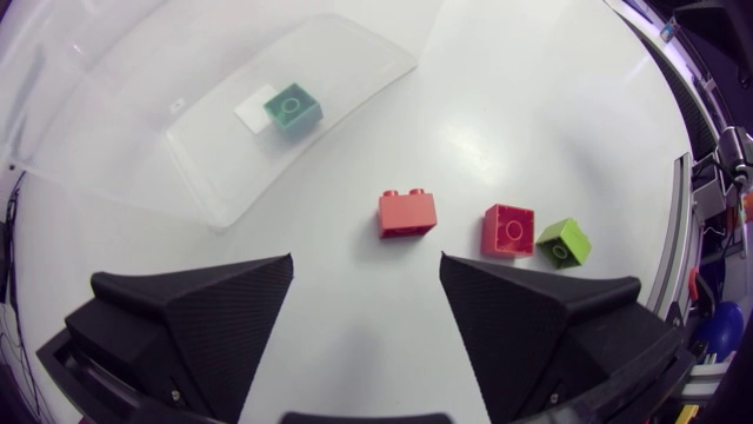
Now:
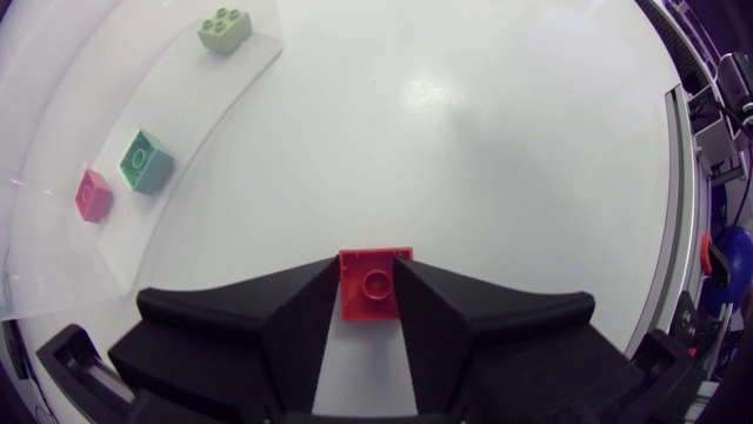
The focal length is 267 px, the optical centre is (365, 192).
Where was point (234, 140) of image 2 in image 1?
[380, 119]
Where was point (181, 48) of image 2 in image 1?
[317, 33]
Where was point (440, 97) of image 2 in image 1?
[523, 130]
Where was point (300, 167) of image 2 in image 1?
[434, 152]
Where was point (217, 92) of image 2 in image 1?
[362, 79]
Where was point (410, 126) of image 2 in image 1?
[505, 144]
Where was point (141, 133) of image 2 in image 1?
[296, 86]
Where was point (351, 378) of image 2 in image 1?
[448, 315]
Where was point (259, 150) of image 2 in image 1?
[402, 132]
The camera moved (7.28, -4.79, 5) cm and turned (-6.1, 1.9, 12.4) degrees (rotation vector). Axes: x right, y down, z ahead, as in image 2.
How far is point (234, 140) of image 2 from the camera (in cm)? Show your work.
Same point in image 1: (380, 119)
Lens distortion: too large to triangulate
Depth by eye ≈ 15.1 cm
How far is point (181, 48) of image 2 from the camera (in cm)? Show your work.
Same point in image 1: (317, 33)
Lens distortion: too large to triangulate
Depth by eye ≈ 17.7 cm
